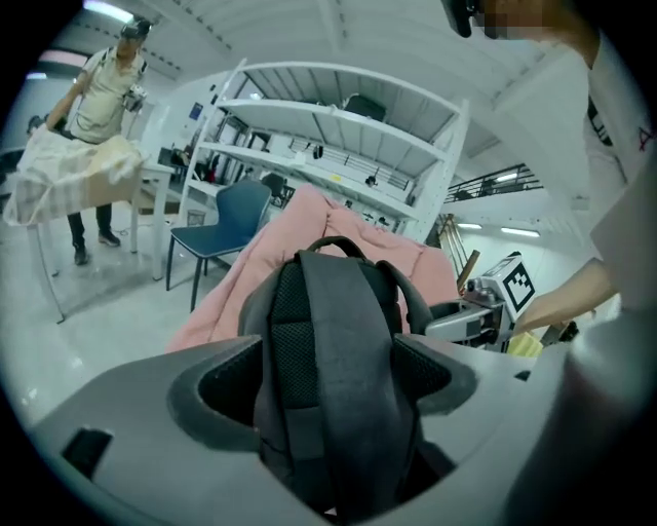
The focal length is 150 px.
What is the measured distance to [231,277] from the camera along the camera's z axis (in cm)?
25.5

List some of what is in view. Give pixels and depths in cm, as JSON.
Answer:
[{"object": "blue chair", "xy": [221, 222], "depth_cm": 98.1}]

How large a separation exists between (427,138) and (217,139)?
549.9cm

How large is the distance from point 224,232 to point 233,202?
215 mm

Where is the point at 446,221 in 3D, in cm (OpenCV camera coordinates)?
(430.8, -147.5, 489.3)

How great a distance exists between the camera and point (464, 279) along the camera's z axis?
306.8 centimetres

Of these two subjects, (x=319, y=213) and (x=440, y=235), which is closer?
(x=319, y=213)

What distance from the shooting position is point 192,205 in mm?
1607

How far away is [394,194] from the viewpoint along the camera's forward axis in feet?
21.267

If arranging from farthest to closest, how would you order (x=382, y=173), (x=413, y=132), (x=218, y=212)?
(x=382, y=173), (x=413, y=132), (x=218, y=212)

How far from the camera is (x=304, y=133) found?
1.234 meters

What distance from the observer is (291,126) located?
1159 mm

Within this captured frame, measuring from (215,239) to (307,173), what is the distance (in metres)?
0.713

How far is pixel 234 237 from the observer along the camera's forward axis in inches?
36.22

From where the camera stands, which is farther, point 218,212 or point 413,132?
point 413,132

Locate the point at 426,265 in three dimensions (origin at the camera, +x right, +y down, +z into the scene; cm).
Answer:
(36.0, 1.7, 52.4)

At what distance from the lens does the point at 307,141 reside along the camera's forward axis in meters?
1.369

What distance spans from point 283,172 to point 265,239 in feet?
3.819
